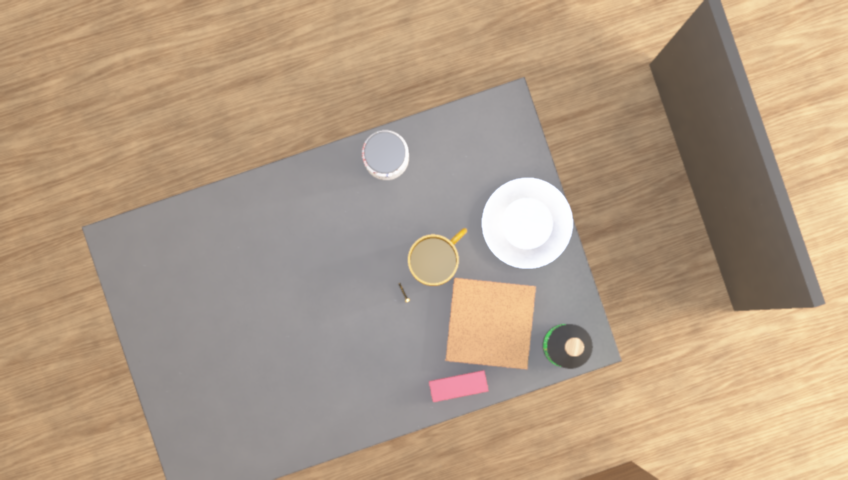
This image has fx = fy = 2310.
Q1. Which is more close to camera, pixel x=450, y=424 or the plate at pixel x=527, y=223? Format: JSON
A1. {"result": "plate at pixel x=527, y=223"}

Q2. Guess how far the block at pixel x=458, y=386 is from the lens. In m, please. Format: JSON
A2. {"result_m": 4.06}

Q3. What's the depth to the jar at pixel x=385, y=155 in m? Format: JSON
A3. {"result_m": 3.97}

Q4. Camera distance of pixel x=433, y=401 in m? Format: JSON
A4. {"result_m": 4.06}

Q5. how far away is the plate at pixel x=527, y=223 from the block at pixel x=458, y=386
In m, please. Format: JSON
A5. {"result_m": 0.31}

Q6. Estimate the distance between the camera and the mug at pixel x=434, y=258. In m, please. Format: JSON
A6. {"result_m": 4.09}

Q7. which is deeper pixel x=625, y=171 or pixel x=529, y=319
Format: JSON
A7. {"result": "pixel x=625, y=171"}

